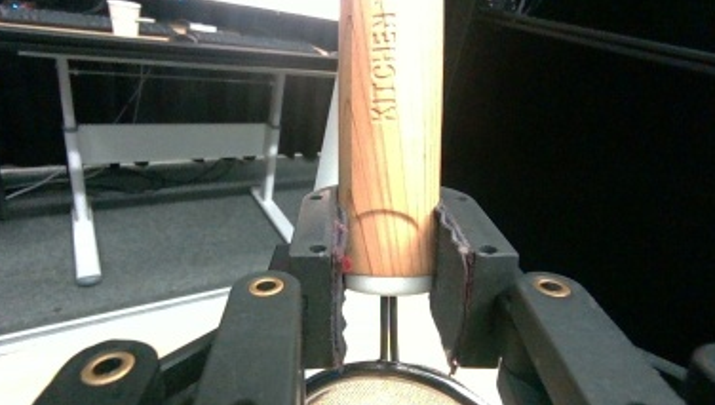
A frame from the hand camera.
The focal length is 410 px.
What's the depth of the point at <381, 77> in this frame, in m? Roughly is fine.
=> 0.10 m.
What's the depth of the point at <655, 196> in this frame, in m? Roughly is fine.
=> 1.07 m.
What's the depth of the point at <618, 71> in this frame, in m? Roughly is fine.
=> 1.11 m.
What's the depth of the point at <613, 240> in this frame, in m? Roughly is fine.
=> 1.16 m.
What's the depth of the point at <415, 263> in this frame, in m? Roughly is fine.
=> 0.10 m.
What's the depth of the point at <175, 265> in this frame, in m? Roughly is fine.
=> 1.43 m.
